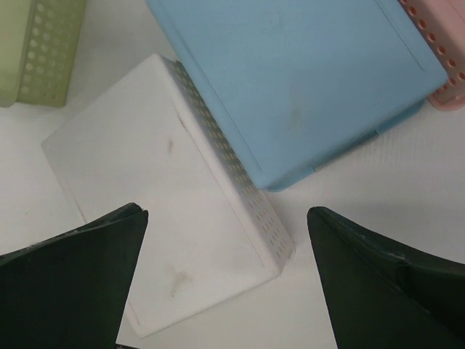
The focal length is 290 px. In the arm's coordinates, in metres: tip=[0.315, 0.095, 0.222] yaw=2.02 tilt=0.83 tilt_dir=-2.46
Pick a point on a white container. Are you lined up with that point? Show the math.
White container: pixel (147, 145)
Spot straight below the gripper: (262, 182)
Offset right in the picture ≈ -0.124 m
Offset up in the picture ≈ 0.038 m
Picture right, in the arm's axes = (cos(yaw), sin(yaw)) = (cos(2.02), sin(2.02)) = (-0.434, 0.901)
Picture up, in the arm's axes = (-sin(yaw), cos(yaw)) = (-0.901, -0.434)
Move = offset right × picture right + offset up × picture up = -0.124 × (-0.434, 0.901) + 0.038 × (-0.901, -0.434) = (0.020, -0.128) m
Goal = tip + move = (0.315, 0.095) + (0.020, -0.128) = (0.335, -0.033) m
Distance to move = √(0.020² + (-0.128)²) = 0.130 m
Lined up (within 0.02 m)? 0.130 ≥ 0.02, so no
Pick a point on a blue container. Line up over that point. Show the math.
Blue container: pixel (301, 79)
Spot straight below the gripper: (262, 182)
Offset right in the picture ≈ 0.036 m
Offset up in the picture ≈ 0.098 m
Picture right, in the arm's axes = (cos(yaw), sin(yaw)) = (cos(2.02), sin(2.02)) = (-0.434, 0.901)
Picture up, in the arm's axes = (-sin(yaw), cos(yaw)) = (-0.901, -0.434)
Move = offset right × picture right + offset up × picture up = 0.036 × (-0.434, 0.901) + 0.098 × (-0.901, -0.434) = (-0.104, -0.010) m
Goal = tip + move = (0.315, 0.095) + (-0.104, -0.010) = (0.211, 0.085) m
Distance to move = √((-0.104)² + (-0.010)²) = 0.104 m
Lined up already (within 0.02 m)? 0.104 ≥ 0.02, so no
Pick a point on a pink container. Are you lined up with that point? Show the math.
Pink container: pixel (438, 18)
Spot straight below the gripper: (262, 182)
Offset right in the picture ≈ 0.148 m
Offset up in the picture ≈ 0.143 m
Picture right, in the arm's axes = (cos(yaw), sin(yaw)) = (cos(2.02), sin(2.02)) = (-0.434, 0.901)
Picture up, in the arm's axes = (-sin(yaw), cos(yaw)) = (-0.901, -0.434)
Move = offset right × picture right + offset up × picture up = 0.148 × (-0.434, 0.901) + 0.143 × (-0.901, -0.434) = (-0.193, 0.071) m
Goal = tip + move = (0.315, 0.095) + (-0.193, 0.071) = (0.122, 0.166) m
Distance to move = √((-0.193)² + 0.071²) = 0.206 m
Lined up (within 0.02 m)? 0.206 ≥ 0.02, so no
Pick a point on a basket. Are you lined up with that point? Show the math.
Basket: pixel (36, 67)
Spot straight below the gripper: (262, 182)
Offset right in the picture ≈ -0.296 m
Offset up in the picture ≈ 0.141 m
Picture right, in the arm's axes = (cos(yaw), sin(yaw)) = (cos(2.02), sin(2.02)) = (-0.434, 0.901)
Picture up, in the arm's axes = (-sin(yaw), cos(yaw)) = (-0.901, -0.434)
Move = offset right × picture right + offset up × picture up = -0.296 × (-0.434, 0.901) + 0.141 × (-0.901, -0.434) = (0.001, -0.328) m
Goal = tip + move = (0.315, 0.095) + (0.001, -0.328) = (0.316, -0.233) m
Distance to move = √(0.001² + (-0.328)²) = 0.328 m
Lined up (within 0.02 m)? 0.328 ≥ 0.02, so no
